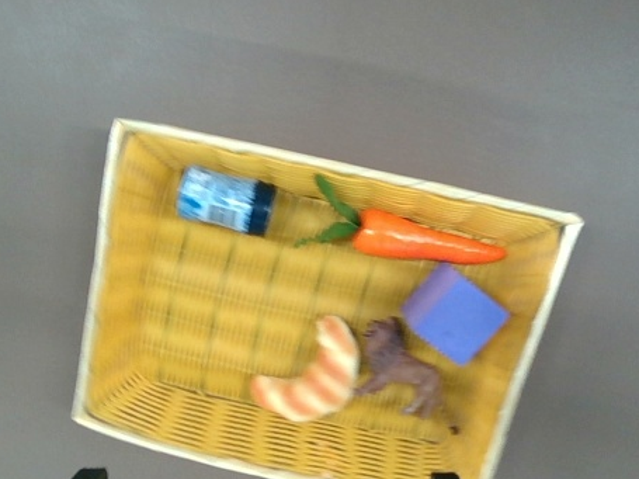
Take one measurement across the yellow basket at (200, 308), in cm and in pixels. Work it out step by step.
True size ≈ 38.4 cm
Edge pixels: (93, 275), (527, 368)
Apparent size = √((527 - 93)² + (368 - 275)²) = 444 px
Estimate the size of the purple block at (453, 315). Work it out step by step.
True size ≈ 7.6 cm
Edge pixels: (419, 287), (485, 342)
Apparent size = √((485 - 419)² + (342 - 287)²) = 86 px
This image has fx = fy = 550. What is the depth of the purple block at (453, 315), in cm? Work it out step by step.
Depth = focal length · true size / apparent size = 550 · 7.6 / 86 = 48.6 cm
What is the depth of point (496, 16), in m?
0.47
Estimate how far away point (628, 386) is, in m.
0.55
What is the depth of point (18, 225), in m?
0.52
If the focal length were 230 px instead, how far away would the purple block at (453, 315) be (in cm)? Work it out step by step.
Depth = focal length · true size / apparent size = 230 · 7.6 / 86 = 20.3 cm
